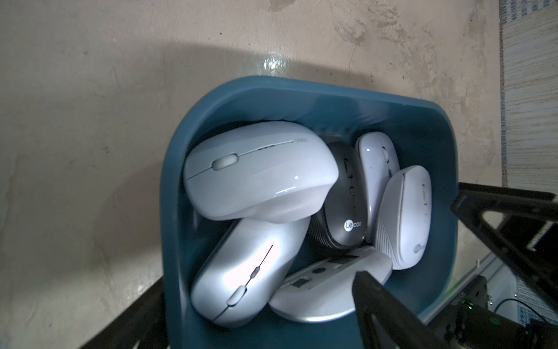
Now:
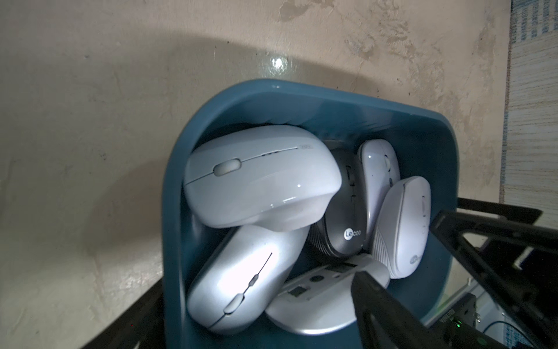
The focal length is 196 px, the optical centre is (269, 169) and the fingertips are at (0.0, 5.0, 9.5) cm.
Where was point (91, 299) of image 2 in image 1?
[101, 291]
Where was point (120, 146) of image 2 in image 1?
[121, 139]
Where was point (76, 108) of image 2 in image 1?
[77, 103]
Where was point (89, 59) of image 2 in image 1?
[87, 55]
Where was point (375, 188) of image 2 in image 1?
[375, 179]
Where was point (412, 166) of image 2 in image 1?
[411, 156]
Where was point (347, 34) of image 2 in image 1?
[337, 21]
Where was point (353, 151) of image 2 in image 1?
[350, 144]
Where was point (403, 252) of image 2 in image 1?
[406, 241]
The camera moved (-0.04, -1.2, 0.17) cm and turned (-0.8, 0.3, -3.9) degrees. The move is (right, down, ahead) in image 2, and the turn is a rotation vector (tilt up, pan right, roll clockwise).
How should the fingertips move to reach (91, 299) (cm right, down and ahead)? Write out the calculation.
In image 1: (101, 291)
Lens distortion: small
With the camera's turn undone = (101, 291) rotated by (0.8, -0.3, 3.9) degrees = (93, 276)
Parallax in y = 276 - 299 = -23 px
Pixels from centre = 276 - 169 = 107 px
Depth = (focal length * move down - pixels from centre * move ahead) / parallax = (196 * (-1.2) - 107 * 0.17) / (-23) = (-235.2 - 18.19) / (-23) = -253.39 / (-23) = 11.0 cm
Right of the camera ≈ -10.1 cm
Down from the camera ≈ 6.9 cm
From the fingertips = (right, down, depth) - fingertips = (-10.1, 6.9, 11.0) - (0.0, 5.0, 9.5) = (-10.1, 1.9, 1.5) cm
Between the fingers? no
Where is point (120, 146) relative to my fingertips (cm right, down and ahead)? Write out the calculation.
In image 1: (121, 139)
Lens distortion: small
With the camera's turn undone = (121, 139) rotated by (0.8, -0.3, 3.9) degrees = (121, 126)
Parallax in y = 126 - 146 = -20 px
Pixels from centre = 126 - 169 = -43 px
Depth = (focal length * move down - pixels from centre * move ahead) / parallax = (196 * (-1.2) - (-43) * 0.17) / (-20) = (-235.2 - (-7.31)) / (-20) = -227.89 / (-20) = 11.4 cm
Right of the camera = (x - centre x) * depth / focal length = (120 - 269) * 11.4 / 196 = -8.7 cm
Down from the camera = (y - centre y) * depth / focal length = (146 - 169) * 11.4 / 196 = -1.3 cm
From the fingertips = (right, down, depth) - fingertips = (-8.7, -1.3, 11.4) - (0.0, 5.0, 9.5) = (-8.7, -6.3, 1.9) cm
Between the fingers? no
